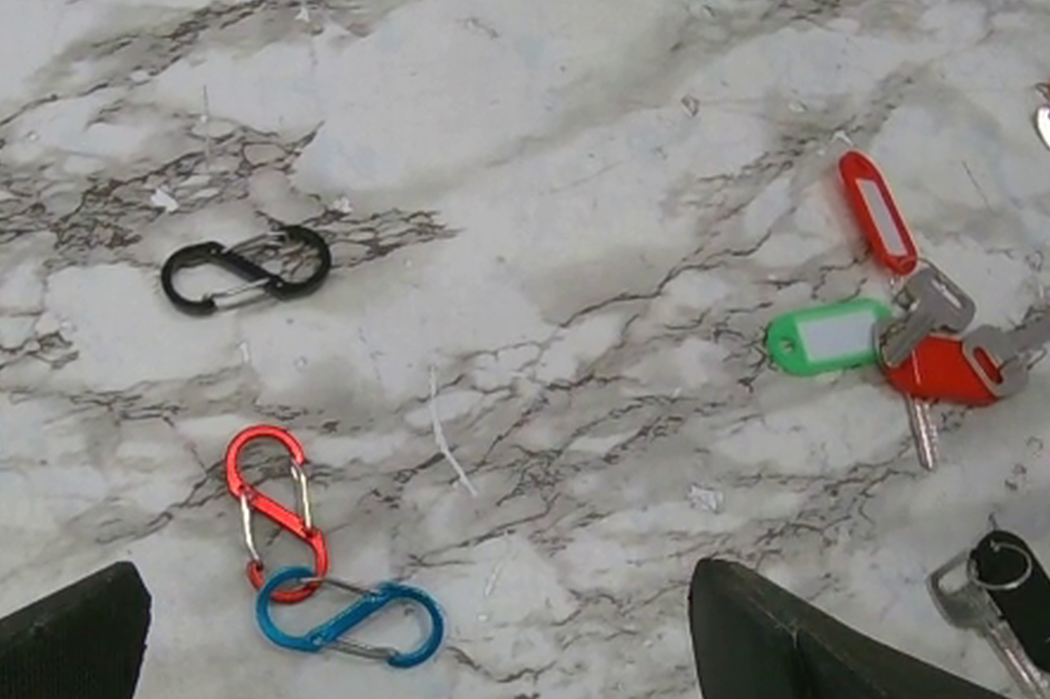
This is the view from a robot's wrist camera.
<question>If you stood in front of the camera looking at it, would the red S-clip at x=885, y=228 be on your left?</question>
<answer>yes</answer>
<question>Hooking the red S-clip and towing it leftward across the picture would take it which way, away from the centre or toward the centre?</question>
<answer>toward the centre</answer>
